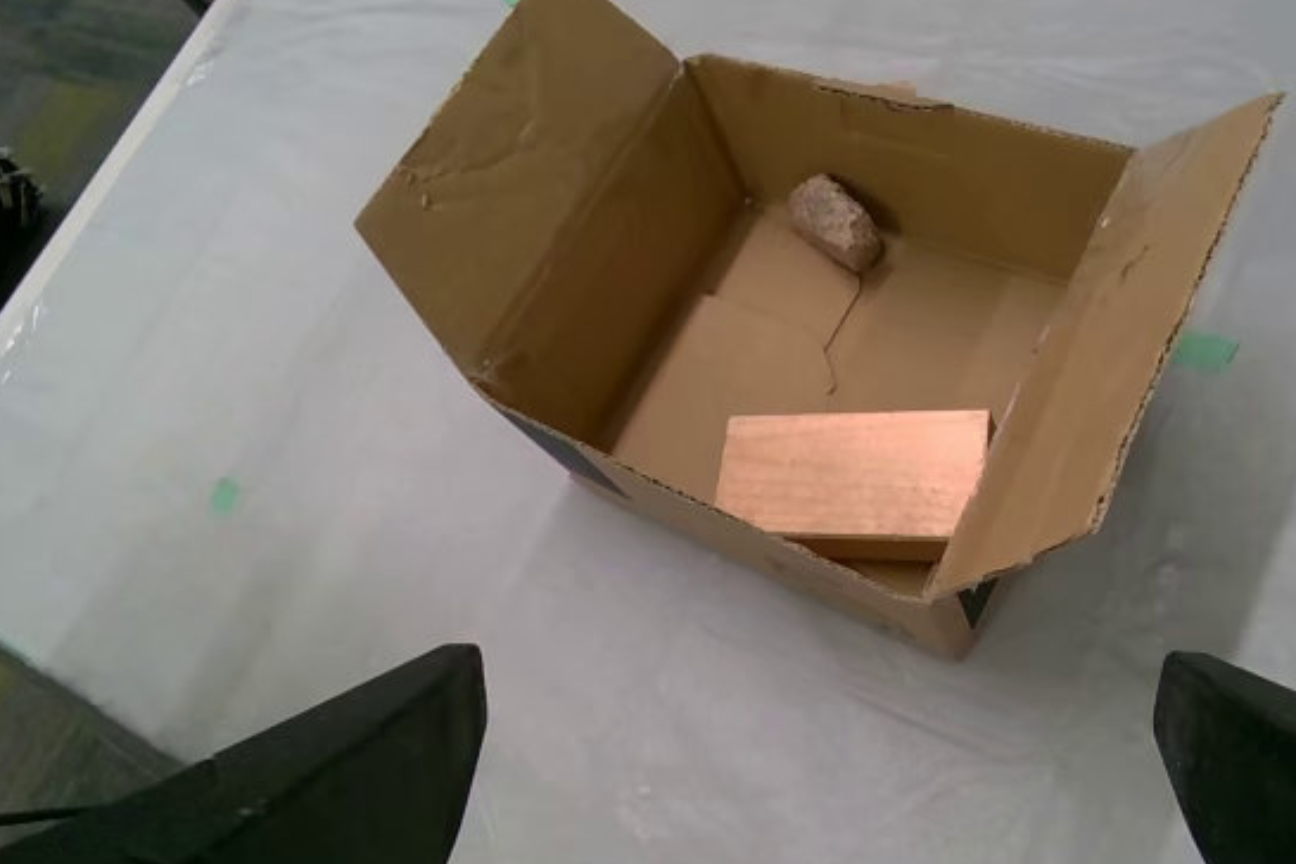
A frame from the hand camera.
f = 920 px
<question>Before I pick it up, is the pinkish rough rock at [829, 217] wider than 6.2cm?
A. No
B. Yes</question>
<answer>A</answer>
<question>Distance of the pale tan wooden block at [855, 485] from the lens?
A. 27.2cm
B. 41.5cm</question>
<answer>B</answer>
